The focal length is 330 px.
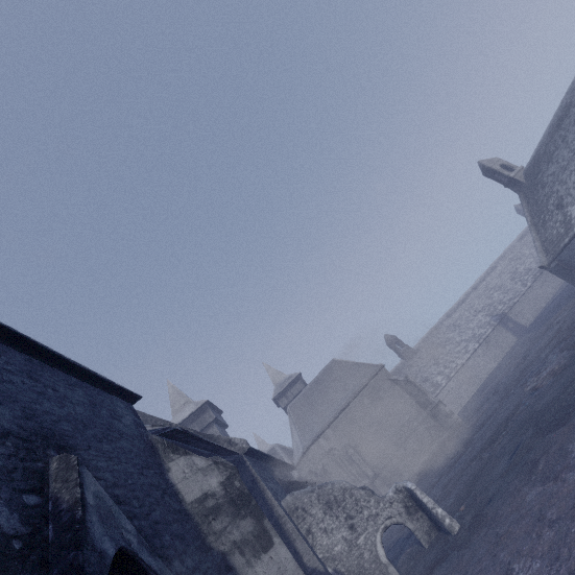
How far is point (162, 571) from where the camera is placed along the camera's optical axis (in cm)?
391

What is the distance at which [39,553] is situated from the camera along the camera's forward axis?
10.2 feet

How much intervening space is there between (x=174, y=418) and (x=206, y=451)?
18008mm

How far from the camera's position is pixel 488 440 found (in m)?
15.4

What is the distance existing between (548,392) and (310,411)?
2237 centimetres

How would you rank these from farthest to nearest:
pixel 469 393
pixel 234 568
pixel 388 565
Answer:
pixel 469 393 > pixel 388 565 > pixel 234 568

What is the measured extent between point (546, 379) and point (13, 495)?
18133 millimetres

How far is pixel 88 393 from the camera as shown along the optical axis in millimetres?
6322

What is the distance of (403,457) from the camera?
27.0 m

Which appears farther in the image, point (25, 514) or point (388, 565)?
point (388, 565)

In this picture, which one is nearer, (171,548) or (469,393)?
(171,548)

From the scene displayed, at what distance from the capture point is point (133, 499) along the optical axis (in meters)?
5.04

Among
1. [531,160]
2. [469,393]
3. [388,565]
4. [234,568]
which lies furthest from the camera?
[469,393]

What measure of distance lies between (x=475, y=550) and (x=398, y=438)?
814 inches

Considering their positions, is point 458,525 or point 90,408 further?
point 458,525

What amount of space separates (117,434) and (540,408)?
45.9ft

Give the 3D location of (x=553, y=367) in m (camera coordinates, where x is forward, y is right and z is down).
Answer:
(14.81, 12.25, 3.68)

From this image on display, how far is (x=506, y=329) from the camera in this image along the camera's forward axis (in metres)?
41.2

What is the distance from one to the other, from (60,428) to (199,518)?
3.11m

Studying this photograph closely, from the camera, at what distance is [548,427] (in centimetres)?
1008

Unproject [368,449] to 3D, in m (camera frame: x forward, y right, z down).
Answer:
(28.05, 6.91, 13.46)

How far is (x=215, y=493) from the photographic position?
6.79 m

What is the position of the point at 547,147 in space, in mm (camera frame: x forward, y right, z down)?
(24983, 20670, -11095)
